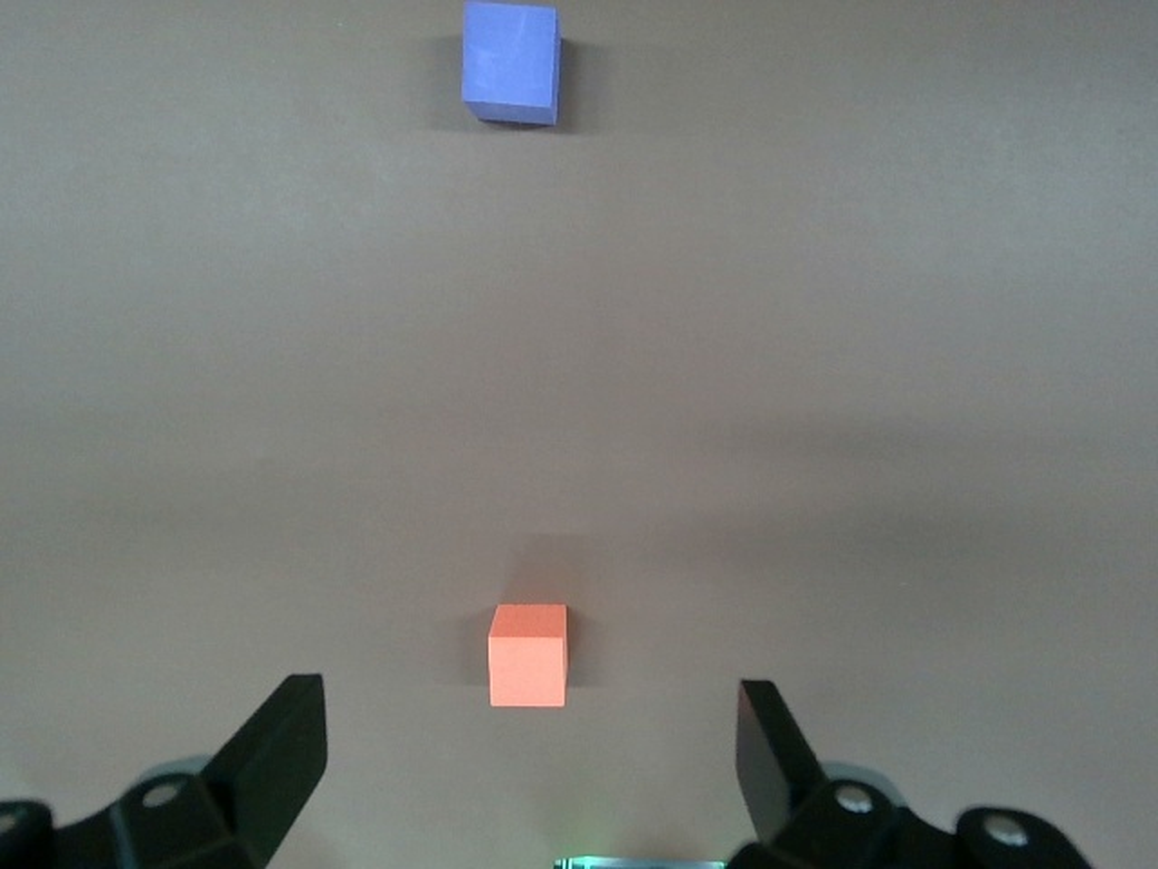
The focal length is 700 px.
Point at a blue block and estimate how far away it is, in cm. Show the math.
Pixel: (512, 44)
Opposite edges: (463, 60), (557, 65)
Apparent size = sqrt((557 - 463)^2 + (65 - 60)^2) = 94 px
True size ≈ 6.1 cm
Depth = focal length * true size / apparent size = 700 * 6.1 / 94 = 45.4 cm
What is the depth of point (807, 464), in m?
0.579
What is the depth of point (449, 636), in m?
0.621
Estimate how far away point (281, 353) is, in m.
0.561
